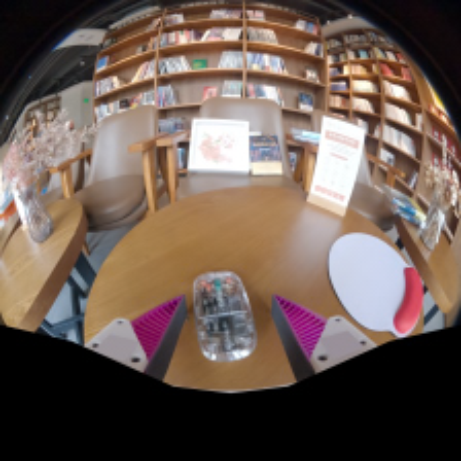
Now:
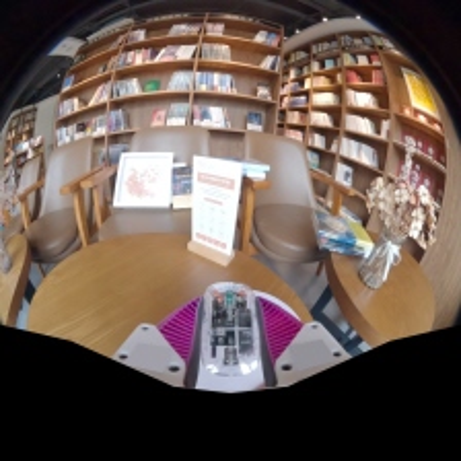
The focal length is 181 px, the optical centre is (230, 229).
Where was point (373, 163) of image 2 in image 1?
[411, 152]
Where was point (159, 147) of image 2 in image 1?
[232, 116]
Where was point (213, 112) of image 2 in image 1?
[266, 90]
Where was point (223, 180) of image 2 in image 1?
[348, 139]
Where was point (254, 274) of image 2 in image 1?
[364, 224]
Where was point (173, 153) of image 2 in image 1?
[249, 122]
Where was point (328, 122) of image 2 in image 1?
[369, 108]
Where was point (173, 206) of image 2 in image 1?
[253, 172]
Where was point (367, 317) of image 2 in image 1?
[431, 268]
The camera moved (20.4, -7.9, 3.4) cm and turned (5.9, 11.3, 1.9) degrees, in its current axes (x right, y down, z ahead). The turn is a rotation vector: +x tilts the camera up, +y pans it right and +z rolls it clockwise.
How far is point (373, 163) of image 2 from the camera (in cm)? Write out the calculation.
Match in image 1: (411, 152)
Lens distortion: too large to triangulate
Depth by eye ~ 145.8 cm
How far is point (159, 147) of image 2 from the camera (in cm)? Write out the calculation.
Match in image 1: (232, 116)
Lens distortion: too large to triangulate
Depth by eye ~ 84.4 cm
